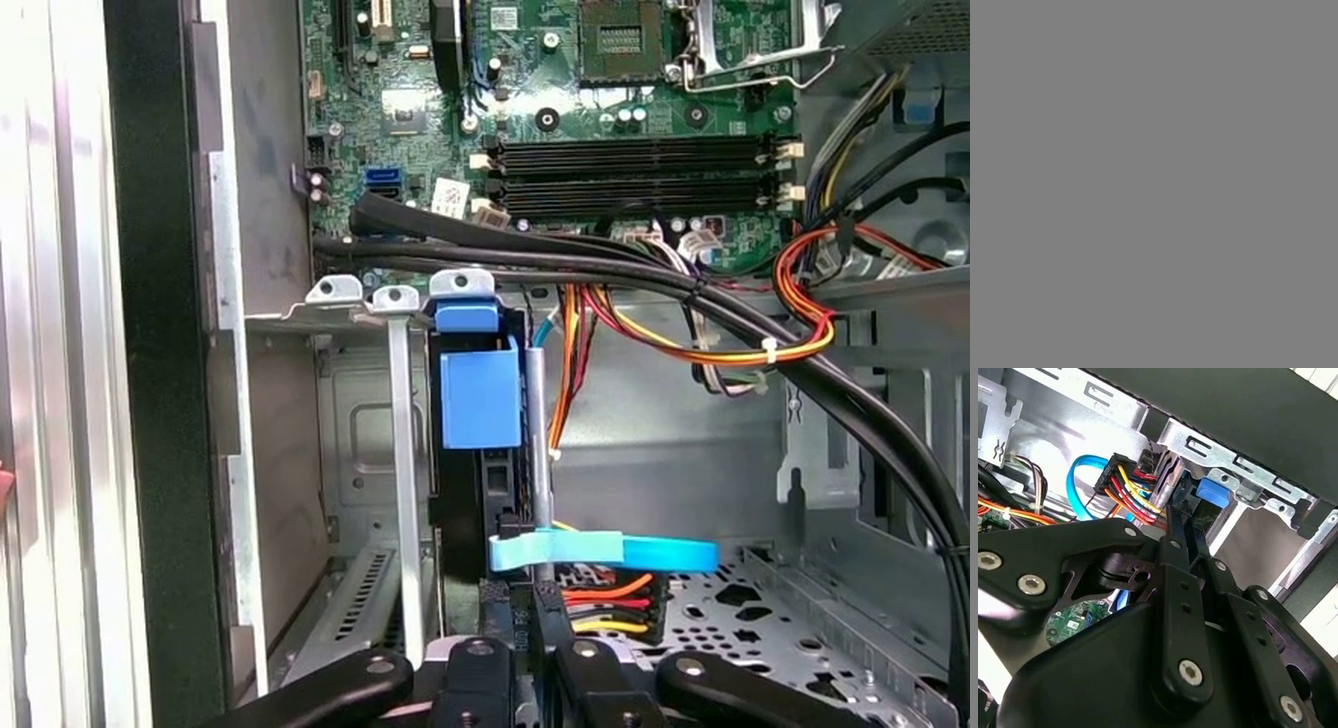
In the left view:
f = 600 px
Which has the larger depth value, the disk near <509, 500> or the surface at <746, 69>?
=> The surface at <746, 69> is more distant.
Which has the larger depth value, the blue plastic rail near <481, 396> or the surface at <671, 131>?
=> The surface at <671, 131> is more distant.
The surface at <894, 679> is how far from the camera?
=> Estimated at 7.7 in.
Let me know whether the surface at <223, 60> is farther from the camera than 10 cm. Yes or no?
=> Yes
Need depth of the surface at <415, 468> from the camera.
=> It's 6.6 in away.
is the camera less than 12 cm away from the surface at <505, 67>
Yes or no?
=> No
